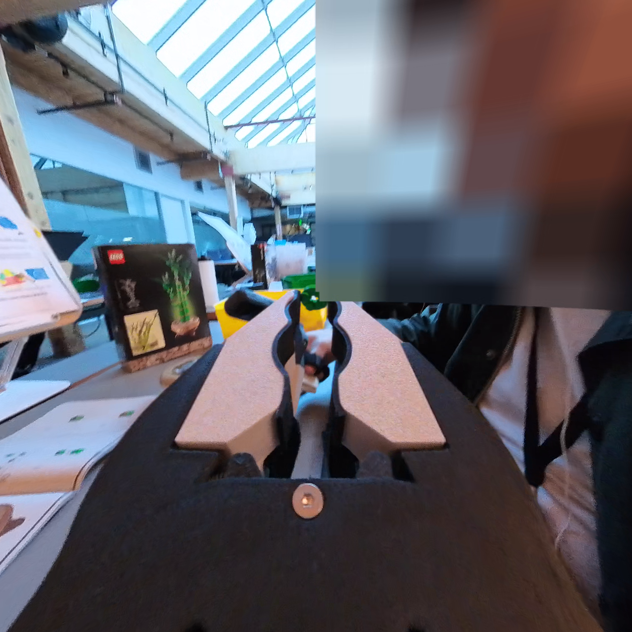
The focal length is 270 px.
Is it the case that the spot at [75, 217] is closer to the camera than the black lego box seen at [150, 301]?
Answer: No
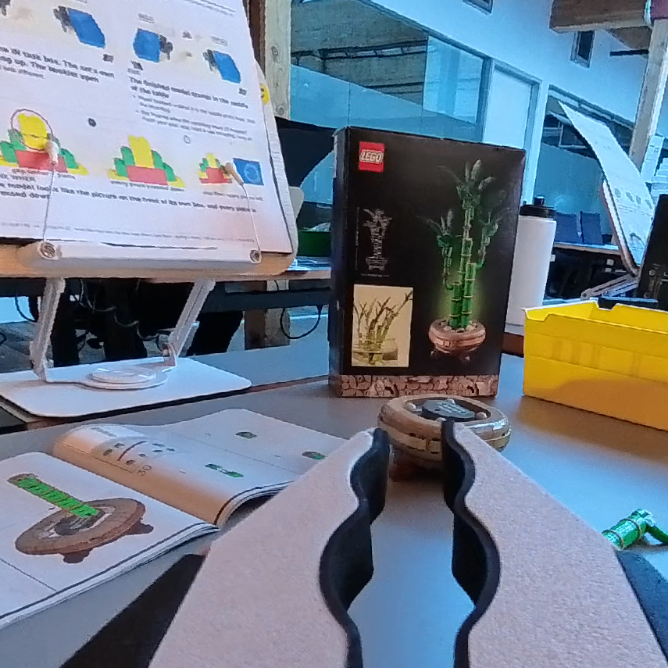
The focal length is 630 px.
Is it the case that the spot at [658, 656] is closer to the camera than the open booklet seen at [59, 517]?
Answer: Yes
